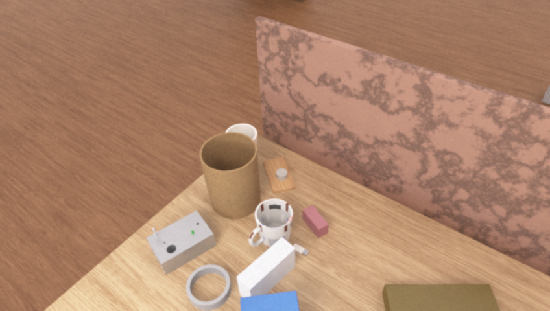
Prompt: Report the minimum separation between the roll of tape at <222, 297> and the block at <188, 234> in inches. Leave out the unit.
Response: 1.6

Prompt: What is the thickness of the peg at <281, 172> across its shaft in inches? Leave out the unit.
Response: 1.2

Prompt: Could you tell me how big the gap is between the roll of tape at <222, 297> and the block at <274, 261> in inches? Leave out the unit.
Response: 0.8

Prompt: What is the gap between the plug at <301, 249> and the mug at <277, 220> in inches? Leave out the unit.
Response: 0.7

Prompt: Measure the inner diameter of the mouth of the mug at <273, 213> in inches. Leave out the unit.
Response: 3.0

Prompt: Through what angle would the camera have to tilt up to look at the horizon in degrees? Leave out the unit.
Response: 45

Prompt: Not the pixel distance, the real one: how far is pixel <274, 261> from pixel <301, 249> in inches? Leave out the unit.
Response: 4.5

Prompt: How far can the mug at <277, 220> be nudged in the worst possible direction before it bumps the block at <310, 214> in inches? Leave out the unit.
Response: 1.7

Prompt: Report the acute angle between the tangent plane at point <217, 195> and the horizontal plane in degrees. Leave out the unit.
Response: 89

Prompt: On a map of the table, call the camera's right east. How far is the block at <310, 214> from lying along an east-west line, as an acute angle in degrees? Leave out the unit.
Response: 60

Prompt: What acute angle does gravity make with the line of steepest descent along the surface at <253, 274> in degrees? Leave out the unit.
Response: 90

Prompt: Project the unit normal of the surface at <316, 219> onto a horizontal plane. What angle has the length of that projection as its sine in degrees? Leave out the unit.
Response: 1

